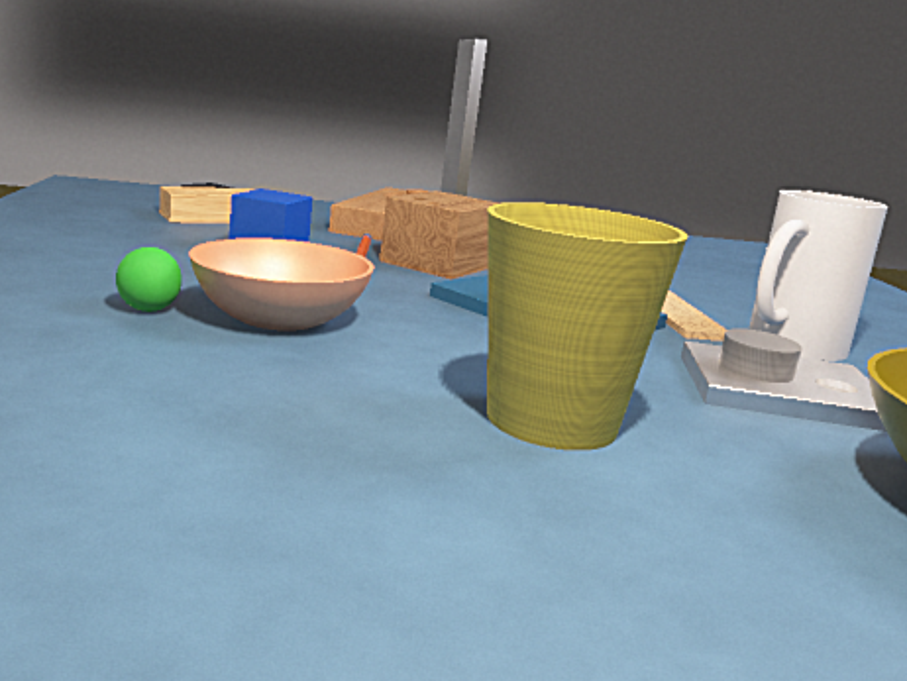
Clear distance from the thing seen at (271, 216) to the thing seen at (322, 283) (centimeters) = 9.0
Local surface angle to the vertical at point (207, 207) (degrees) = 0
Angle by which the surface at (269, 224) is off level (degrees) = 90
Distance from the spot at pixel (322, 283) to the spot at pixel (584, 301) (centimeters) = 17.4
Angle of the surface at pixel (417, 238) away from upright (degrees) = 0
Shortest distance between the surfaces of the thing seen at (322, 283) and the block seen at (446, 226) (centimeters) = 13.9
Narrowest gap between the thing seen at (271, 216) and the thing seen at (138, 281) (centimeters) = 15.1
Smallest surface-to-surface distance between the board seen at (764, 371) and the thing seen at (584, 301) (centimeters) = 7.3
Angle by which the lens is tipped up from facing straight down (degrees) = 73
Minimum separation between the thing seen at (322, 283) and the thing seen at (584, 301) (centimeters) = 10.5
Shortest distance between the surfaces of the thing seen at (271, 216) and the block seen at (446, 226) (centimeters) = 6.1
